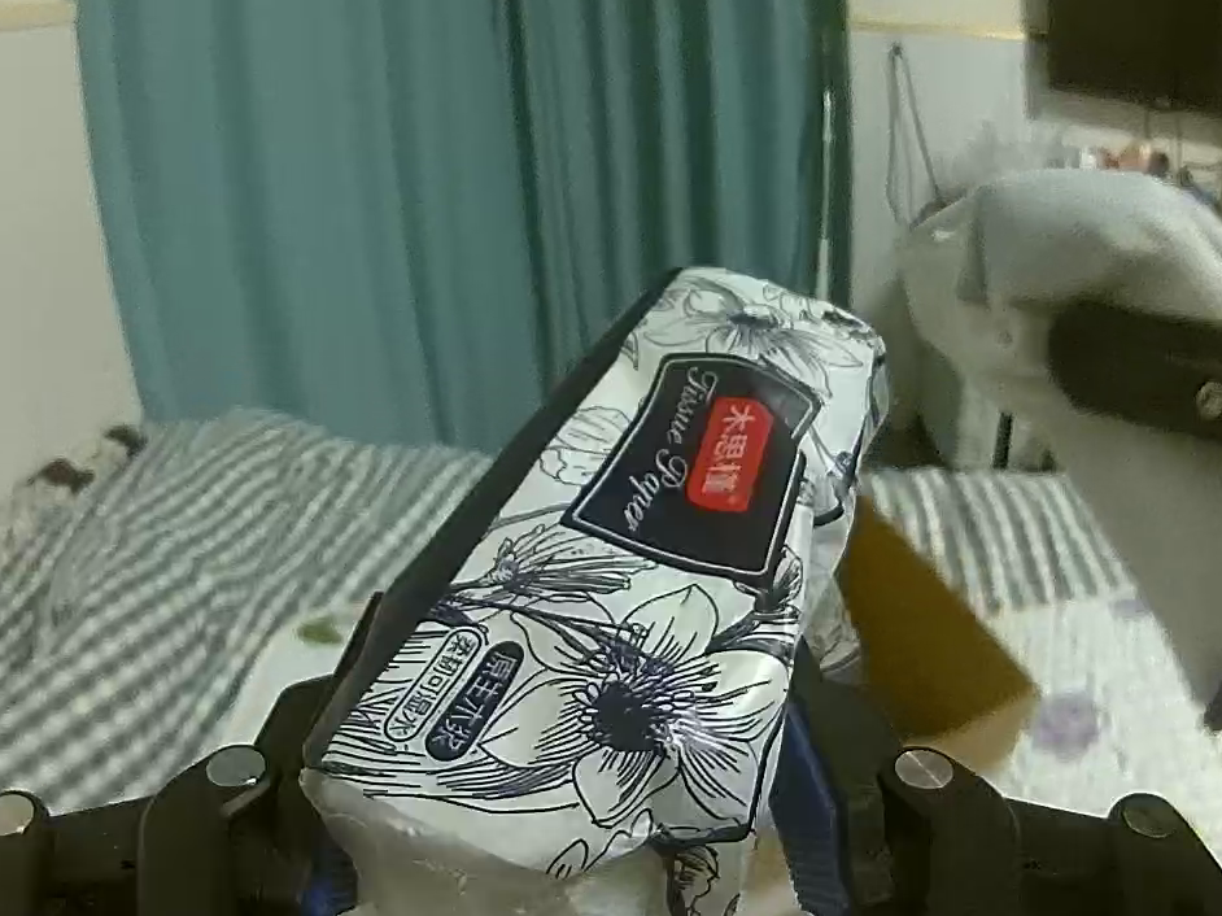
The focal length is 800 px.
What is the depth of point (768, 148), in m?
2.06
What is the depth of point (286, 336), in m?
1.14
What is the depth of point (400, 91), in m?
1.44
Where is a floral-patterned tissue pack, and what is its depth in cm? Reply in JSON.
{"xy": [541, 755], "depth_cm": 7.2}
